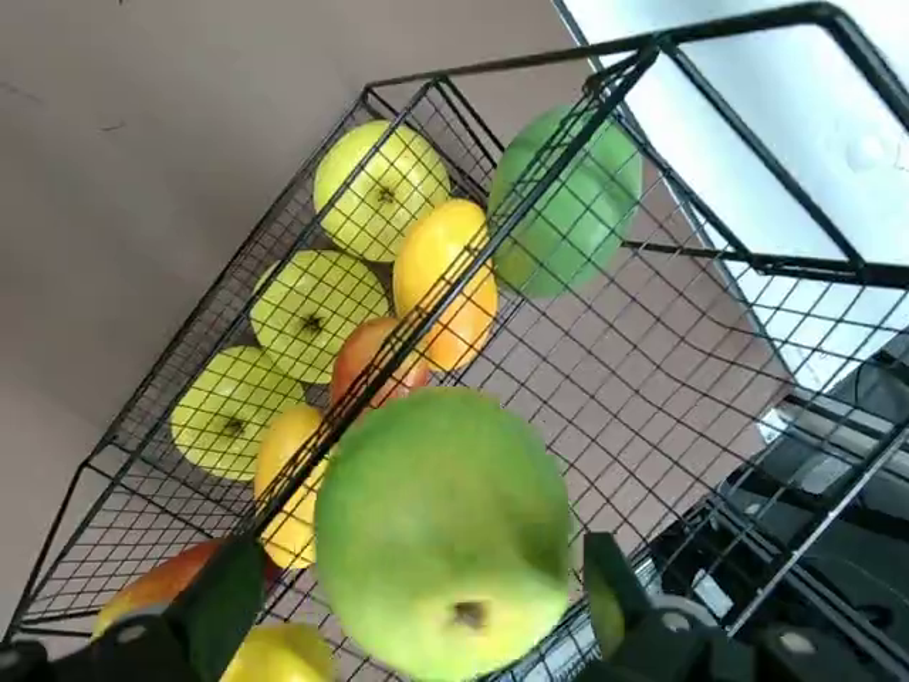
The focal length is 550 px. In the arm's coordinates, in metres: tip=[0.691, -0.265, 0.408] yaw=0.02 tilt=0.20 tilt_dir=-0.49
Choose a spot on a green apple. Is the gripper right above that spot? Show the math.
Green apple: pixel (399, 185)
Spot straight below the gripper: (426, 536)
Gap right in the image ≈ 0.018 m (as if seen from straight overhead; perspective puts the point's pixel left of the landing spot)
Gap up in the image ≈ 0.115 m
Image right, in the arm's axes = (cos(yaw), sin(yaw)) = (cos(0.02), sin(0.02)) = (1.000, 0.020)
Image up, in the arm's axes = (-sin(yaw), cos(yaw)) = (-0.020, 1.000)
Move = gap right × image right + gap up × image up = 0.018 × (1.000, 0.020) + 0.115 × (-0.020, 1.000) = (0.016, 0.115) m
Goal = tip + move = (0.691, -0.265) + (0.016, 0.115) = (0.707, -0.150) m
Distance to move = √(0.016² + 0.115²) = 0.116 m
Lined up (within 0.02 m)? 0.116 ≥ 0.02, so no
